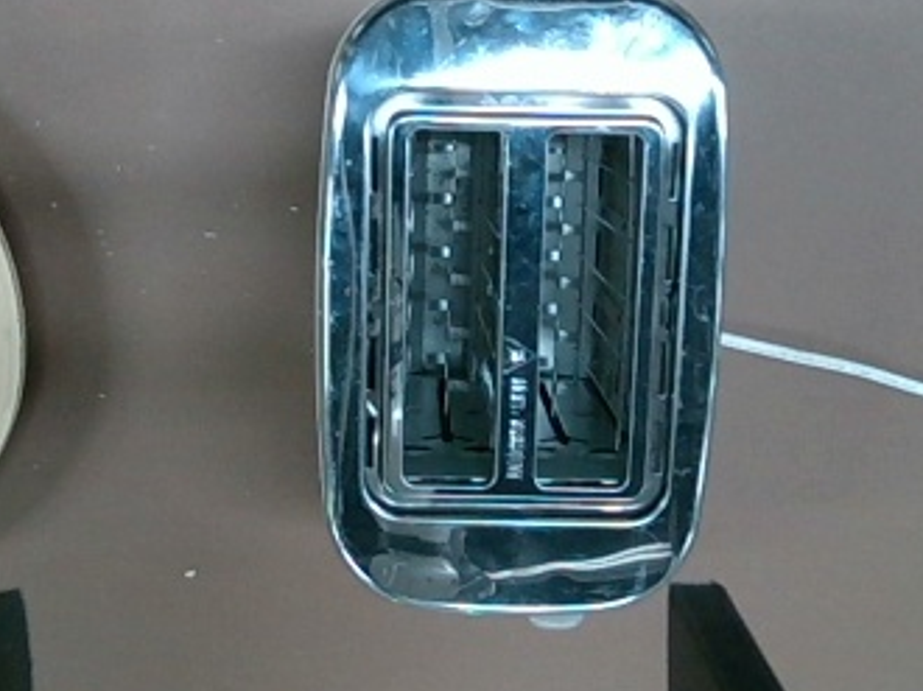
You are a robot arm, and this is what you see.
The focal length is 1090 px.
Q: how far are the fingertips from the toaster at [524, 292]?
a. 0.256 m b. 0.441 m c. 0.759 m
a
